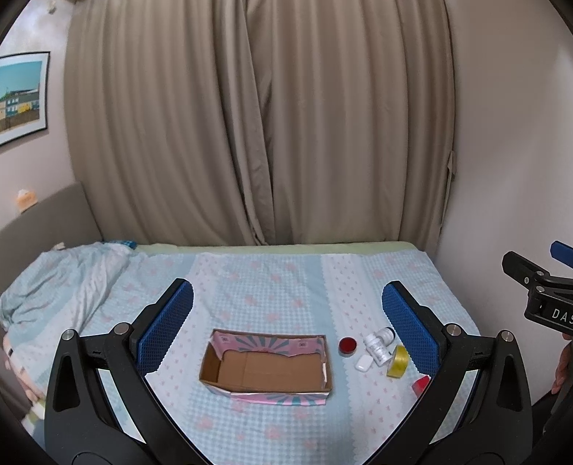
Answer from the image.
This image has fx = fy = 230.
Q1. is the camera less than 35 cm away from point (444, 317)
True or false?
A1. False

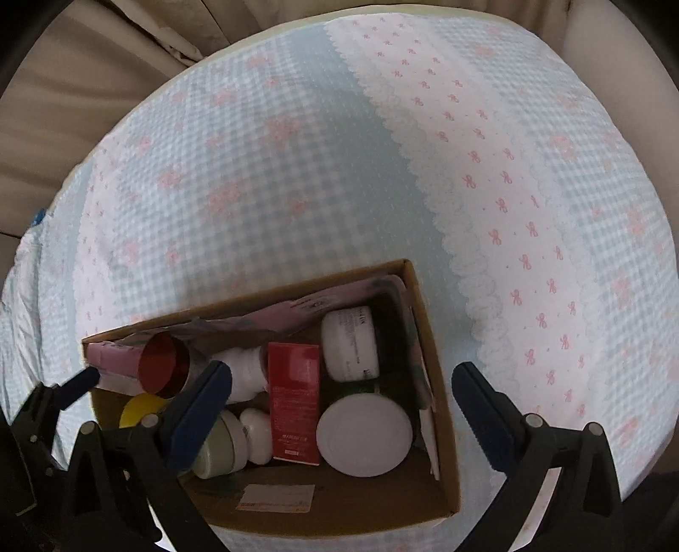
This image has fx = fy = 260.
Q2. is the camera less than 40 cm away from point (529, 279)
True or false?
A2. True

